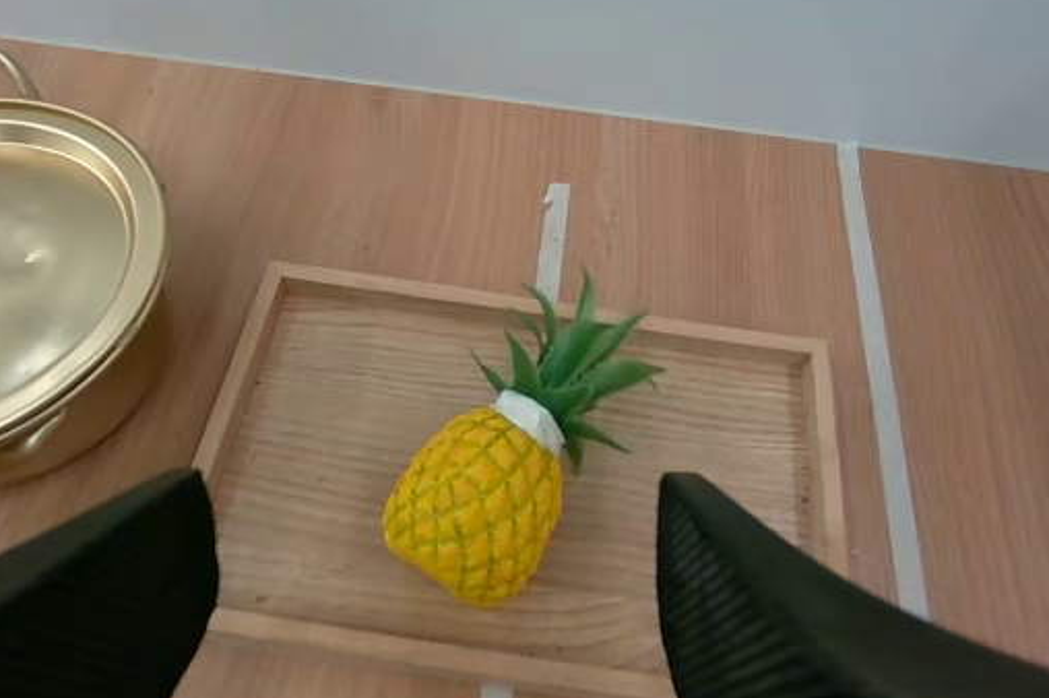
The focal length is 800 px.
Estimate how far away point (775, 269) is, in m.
0.415
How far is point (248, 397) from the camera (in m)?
0.348
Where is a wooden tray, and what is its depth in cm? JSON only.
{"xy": [352, 366], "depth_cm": 36.1}
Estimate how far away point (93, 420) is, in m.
0.319
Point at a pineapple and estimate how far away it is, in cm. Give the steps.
Location: (471, 511)
Edges: (425, 573), (606, 325)
Size in the image = sqrt((606 - 425)**2 + (573 - 325)**2) = 307 px
Real size ~ 11.2 cm
Depth = focal length * real size / size in the image = 800 * 11.2 / 307 = 29.2 cm
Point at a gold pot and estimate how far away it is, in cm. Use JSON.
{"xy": [13, 246], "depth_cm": 30.8}
